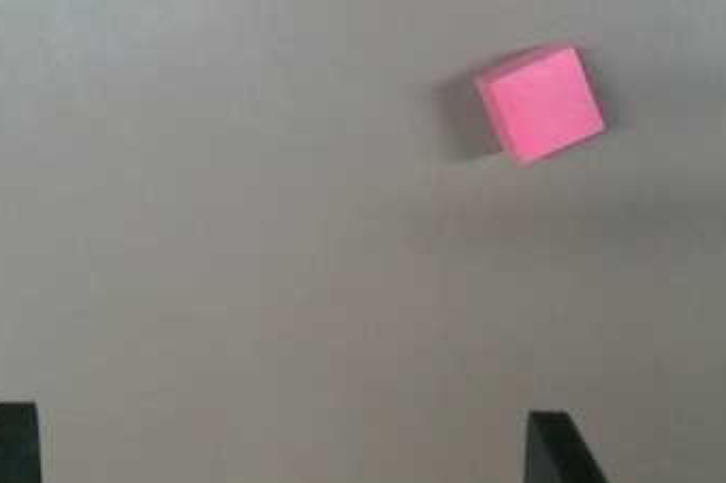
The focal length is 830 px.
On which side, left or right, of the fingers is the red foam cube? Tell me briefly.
I'm going with right.
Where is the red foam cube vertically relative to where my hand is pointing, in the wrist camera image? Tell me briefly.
6 cm up.
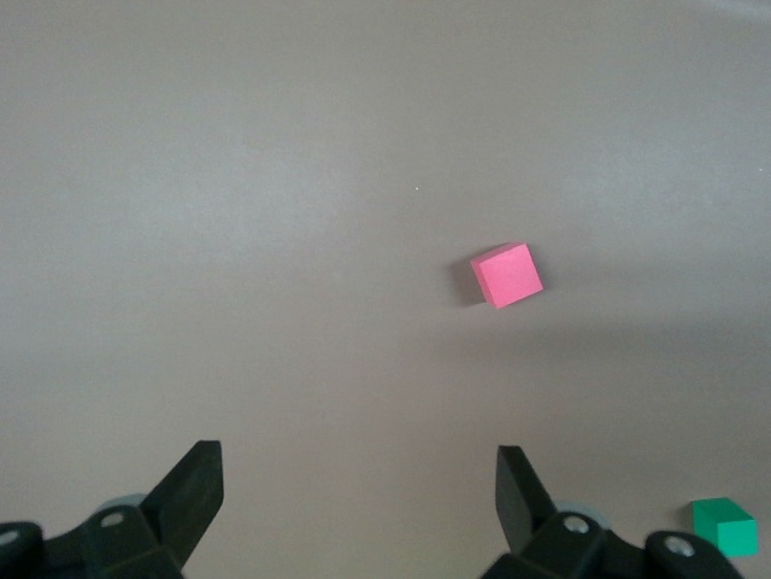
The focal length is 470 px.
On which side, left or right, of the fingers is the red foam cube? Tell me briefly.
I'm going with right.
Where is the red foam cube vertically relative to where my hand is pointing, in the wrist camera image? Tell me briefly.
5 cm up.
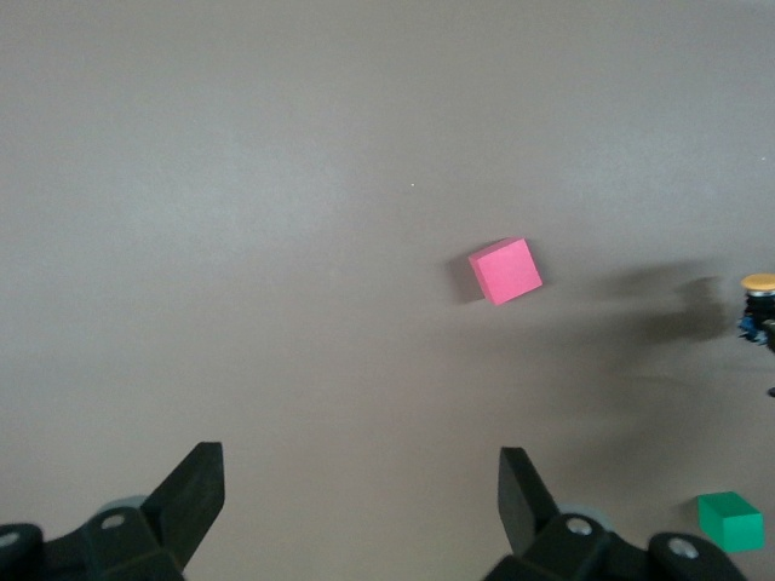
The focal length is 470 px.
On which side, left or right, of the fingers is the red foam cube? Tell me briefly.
I'm going with right.
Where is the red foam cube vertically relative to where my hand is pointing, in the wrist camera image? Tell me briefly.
6 cm up.
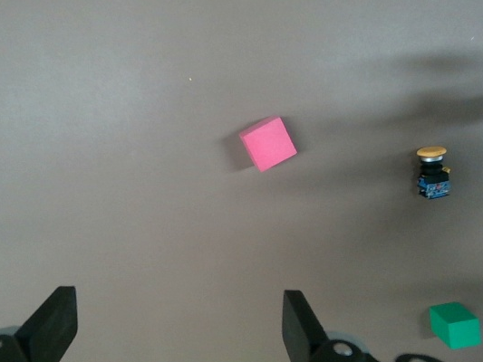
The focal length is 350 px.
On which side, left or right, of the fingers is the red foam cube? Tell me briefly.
I'm going with right.
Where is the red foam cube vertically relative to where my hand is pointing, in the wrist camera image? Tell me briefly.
8 cm up.
